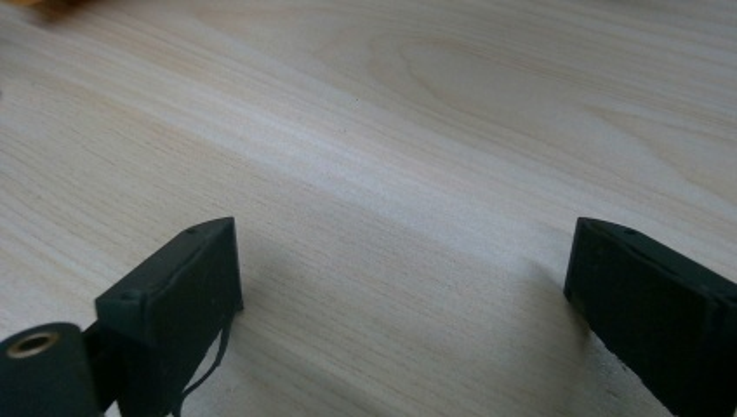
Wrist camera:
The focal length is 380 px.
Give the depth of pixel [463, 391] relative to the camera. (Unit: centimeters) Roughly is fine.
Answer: 9
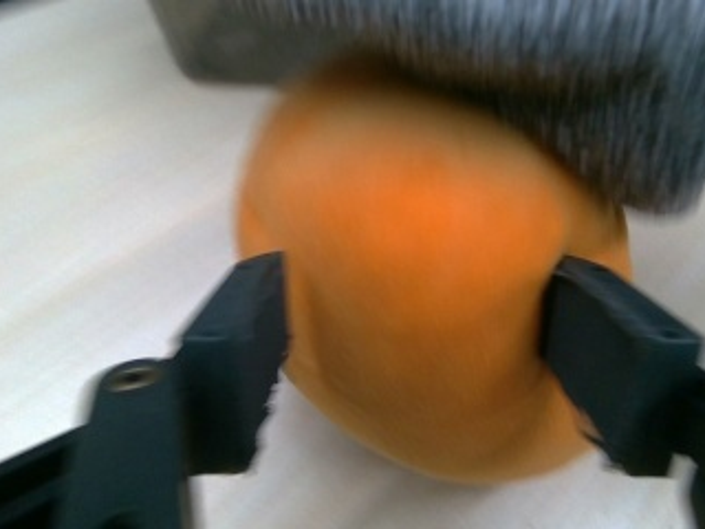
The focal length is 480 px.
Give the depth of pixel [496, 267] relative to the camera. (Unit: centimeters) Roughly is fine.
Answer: 9
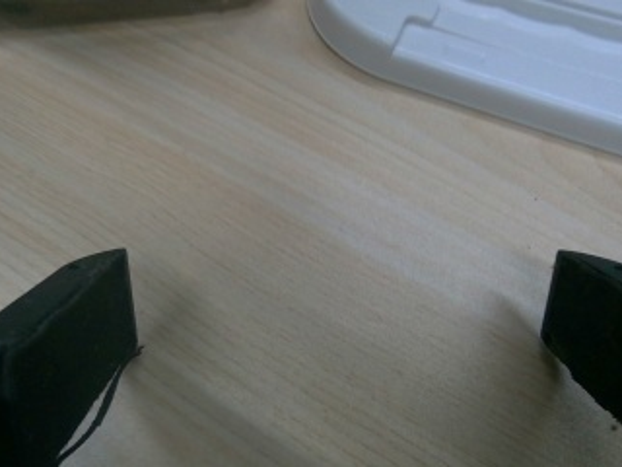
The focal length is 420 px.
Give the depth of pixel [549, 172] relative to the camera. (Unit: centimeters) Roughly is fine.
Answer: 12
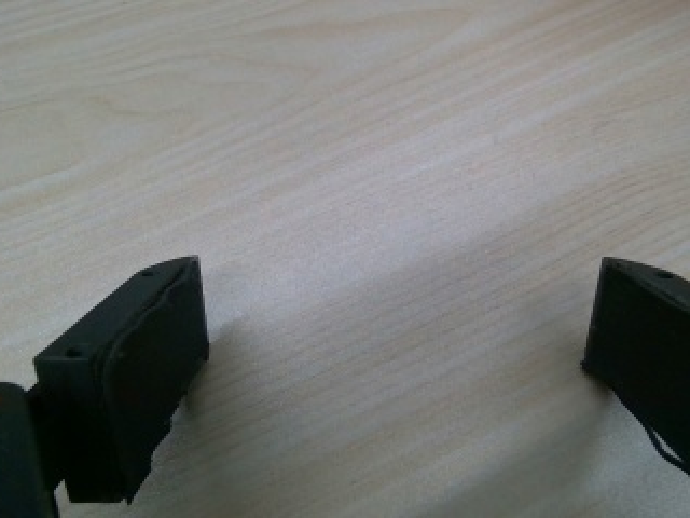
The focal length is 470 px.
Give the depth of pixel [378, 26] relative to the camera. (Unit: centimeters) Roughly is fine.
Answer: 15
